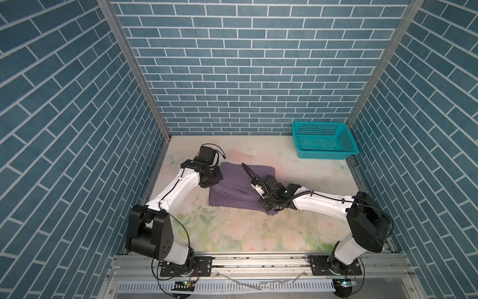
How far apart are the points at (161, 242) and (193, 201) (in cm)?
52.3
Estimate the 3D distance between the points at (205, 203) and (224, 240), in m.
0.207
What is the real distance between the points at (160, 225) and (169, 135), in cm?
95.2
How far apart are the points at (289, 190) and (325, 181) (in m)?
0.478
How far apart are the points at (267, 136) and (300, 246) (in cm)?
68.9
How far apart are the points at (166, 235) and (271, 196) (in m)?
0.407
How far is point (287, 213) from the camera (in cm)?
90.2
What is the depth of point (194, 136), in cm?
124.8
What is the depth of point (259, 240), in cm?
82.3
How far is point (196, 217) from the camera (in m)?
0.887
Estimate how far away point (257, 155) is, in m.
1.127
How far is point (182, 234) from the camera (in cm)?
83.5
